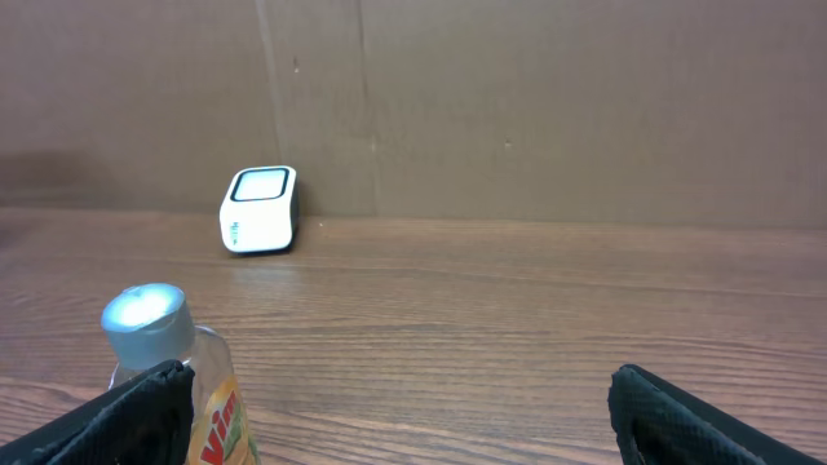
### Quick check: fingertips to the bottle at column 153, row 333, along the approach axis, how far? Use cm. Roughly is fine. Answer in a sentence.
In the gripper's forward direction, the gap from the tips to the bottle at column 153, row 333 measures 6 cm.

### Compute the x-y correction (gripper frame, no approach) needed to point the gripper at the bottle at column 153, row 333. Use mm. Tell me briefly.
You'd move 104 mm to the left and 37 mm down.

